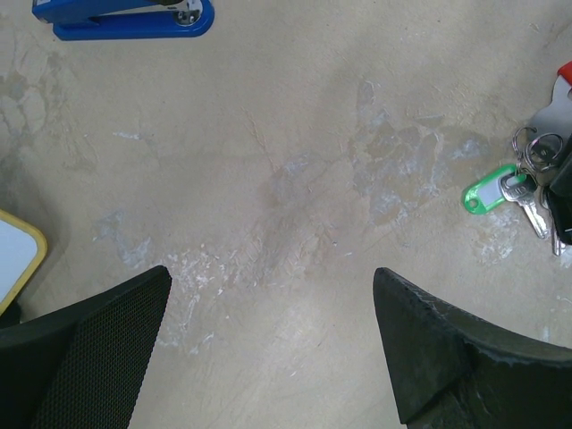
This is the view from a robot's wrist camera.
Input: Under 18cm from the camera, the spot at pixel (496, 59)? True or false?
Output: False
Input: For this image, determine the depth of the spot at pixel (274, 308). [cm]
Output: That's 28.0cm.
Input: Report the point-to-point distance between the spot at pixel (124, 273) and the spot at pixel (35, 353). [cm]
Output: That's roughly 25.3cm.
Input: Does the spot at pixel (429, 37) lie farther from the camera than the spot at pixel (35, 353)? True or false?
Output: True
Input: What's the camera's distance to the spot at pixel (424, 13) in cm?
Output: Somewhere near 27.5cm.
Input: Tell me if the spot at pixel (124, 273) is beyond 10cm from the camera. True or false?
Output: True
